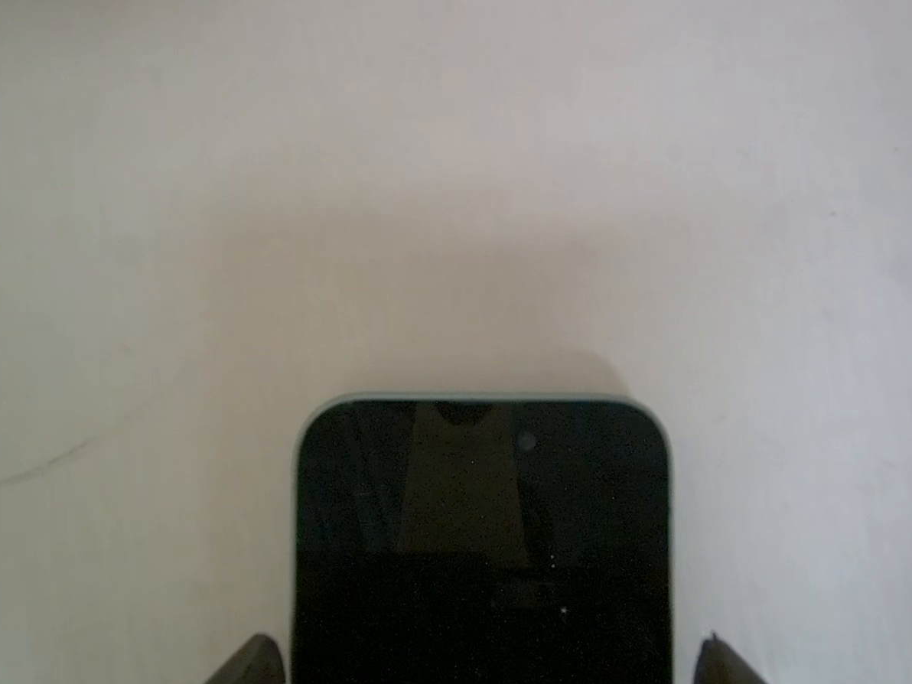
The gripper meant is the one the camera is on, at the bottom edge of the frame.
Which ways, and how much each, should the gripper shift so its fingertips land on the phone at x=478, y=677 in mm? Roughly is fine. Format: JSON Positive means right and down and forward.
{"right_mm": -2, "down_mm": 6, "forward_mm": 2}
